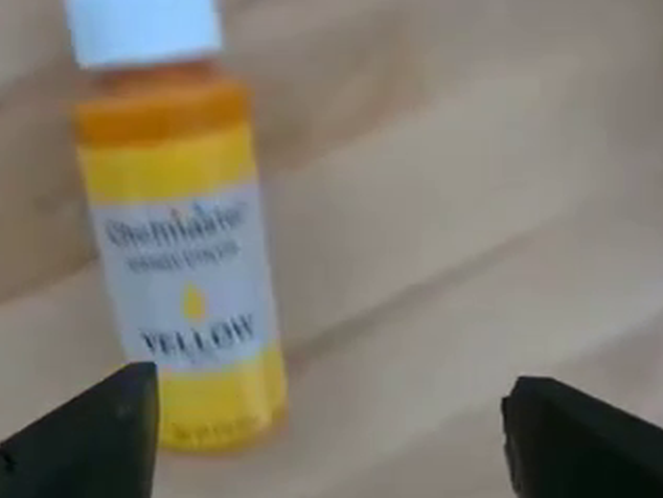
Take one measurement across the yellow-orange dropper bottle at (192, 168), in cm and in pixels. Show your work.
Actual size: about 3.1 cm
Endpoints: (86, 183), (254, 160)
Size in the image = sqrt((254 - 86)^2 + (183 - 160)^2) = 170 px
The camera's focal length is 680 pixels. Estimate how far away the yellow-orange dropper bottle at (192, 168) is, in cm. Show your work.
Depth = focal length * actual size / size in the image = 680 * 3.1 / 170 = 12.4 cm
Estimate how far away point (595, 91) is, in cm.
17.5
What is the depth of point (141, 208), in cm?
12.1
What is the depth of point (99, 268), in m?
0.16
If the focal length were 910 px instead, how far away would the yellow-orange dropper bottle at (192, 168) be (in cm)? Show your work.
Depth = focal length * actual size / size in the image = 910 * 3.1 / 170 = 16.6 cm
